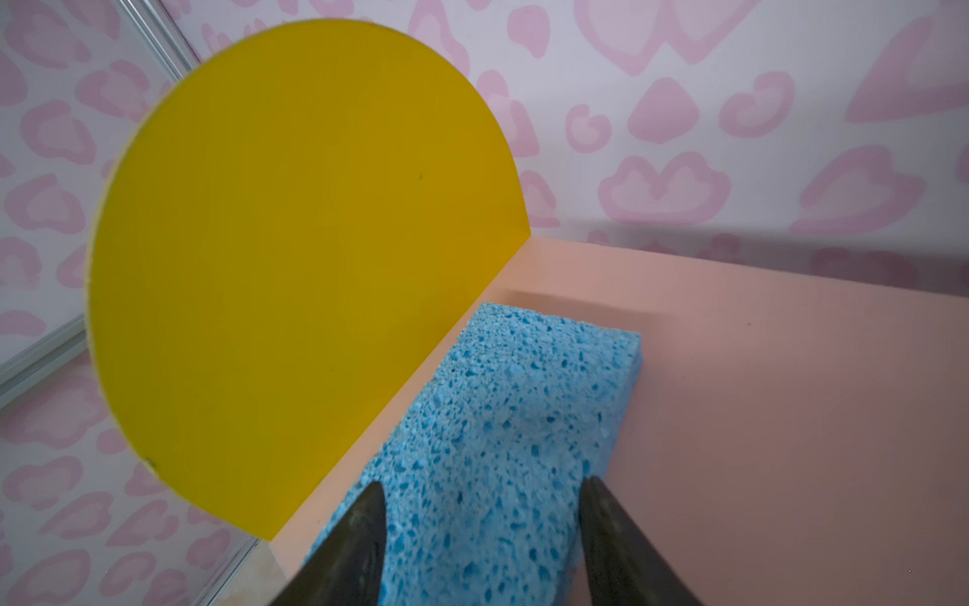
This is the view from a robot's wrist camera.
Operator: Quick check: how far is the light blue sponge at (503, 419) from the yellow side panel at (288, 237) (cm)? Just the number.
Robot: 9.2
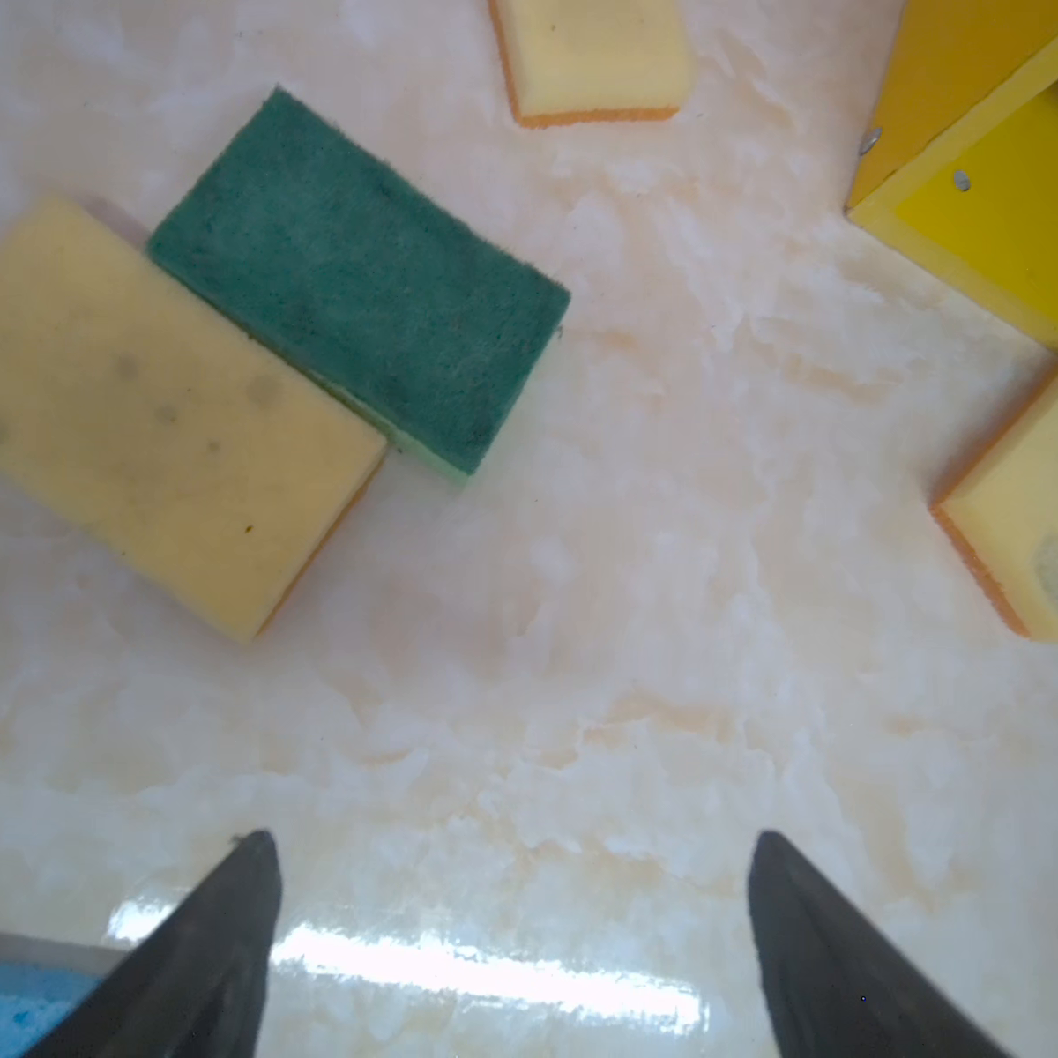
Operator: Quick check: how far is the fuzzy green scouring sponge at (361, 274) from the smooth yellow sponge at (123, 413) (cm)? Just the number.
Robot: 7.9
